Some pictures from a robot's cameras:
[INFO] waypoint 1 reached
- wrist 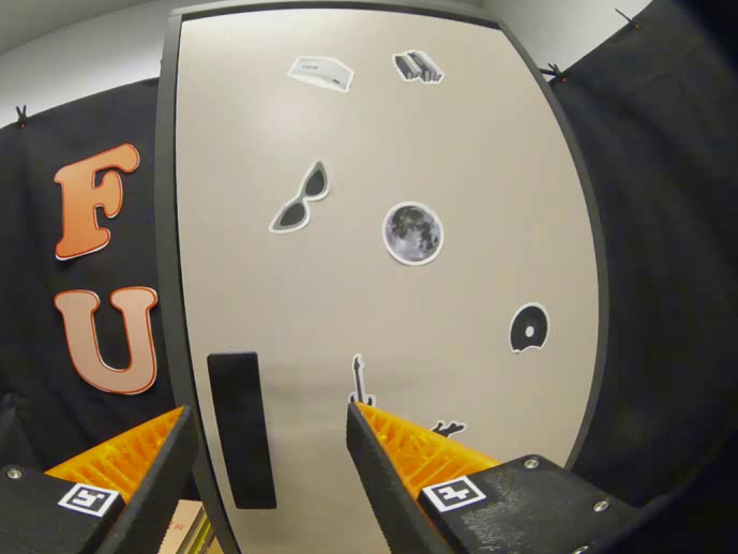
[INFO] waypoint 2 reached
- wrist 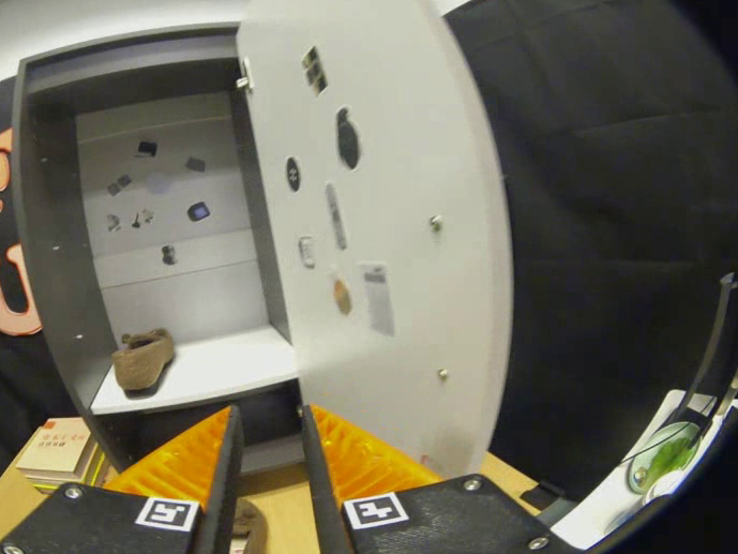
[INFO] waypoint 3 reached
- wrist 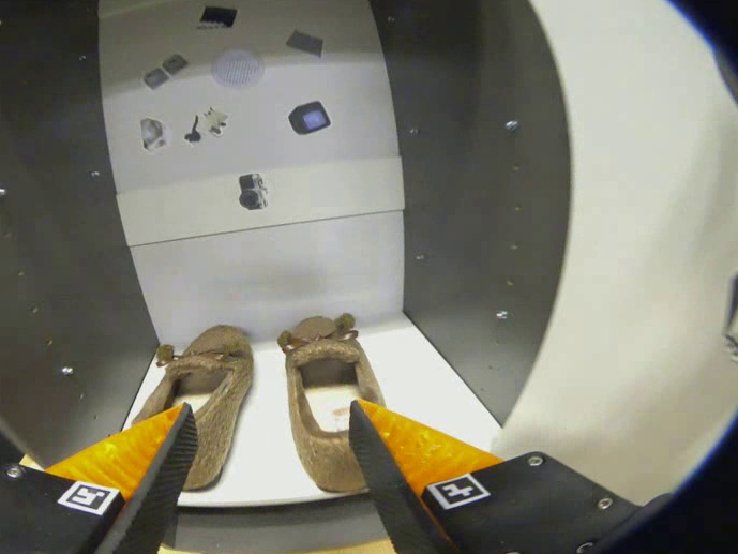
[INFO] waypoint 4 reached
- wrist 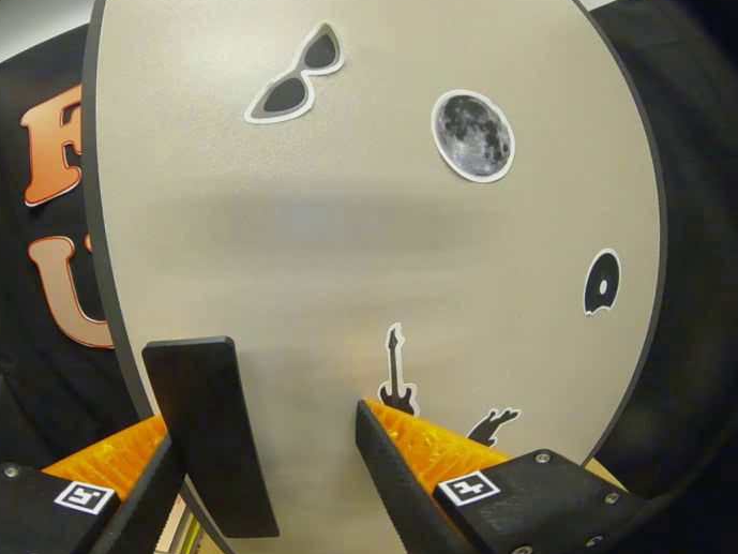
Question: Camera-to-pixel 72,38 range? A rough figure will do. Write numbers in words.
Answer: forty centimetres

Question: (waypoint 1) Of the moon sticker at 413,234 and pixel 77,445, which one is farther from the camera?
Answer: pixel 77,445

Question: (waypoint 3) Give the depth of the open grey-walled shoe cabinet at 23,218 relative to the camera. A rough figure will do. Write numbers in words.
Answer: fifteen centimetres

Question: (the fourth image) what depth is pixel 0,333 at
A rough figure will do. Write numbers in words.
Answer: forty-five centimetres

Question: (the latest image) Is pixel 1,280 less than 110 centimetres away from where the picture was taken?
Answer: yep

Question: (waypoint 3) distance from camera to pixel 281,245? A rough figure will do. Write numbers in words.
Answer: forty centimetres

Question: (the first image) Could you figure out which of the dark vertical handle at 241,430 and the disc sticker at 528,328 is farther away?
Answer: the disc sticker

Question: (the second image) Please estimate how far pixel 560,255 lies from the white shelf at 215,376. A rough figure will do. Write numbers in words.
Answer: ninety-four centimetres

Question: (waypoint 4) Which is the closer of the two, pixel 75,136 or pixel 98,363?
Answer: pixel 75,136

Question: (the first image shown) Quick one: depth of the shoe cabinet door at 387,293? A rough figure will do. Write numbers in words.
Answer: twenty-three centimetres

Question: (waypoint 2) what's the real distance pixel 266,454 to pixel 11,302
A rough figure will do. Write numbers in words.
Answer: seventy-seven centimetres

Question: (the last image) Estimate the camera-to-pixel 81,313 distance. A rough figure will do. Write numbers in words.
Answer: fifty-two centimetres

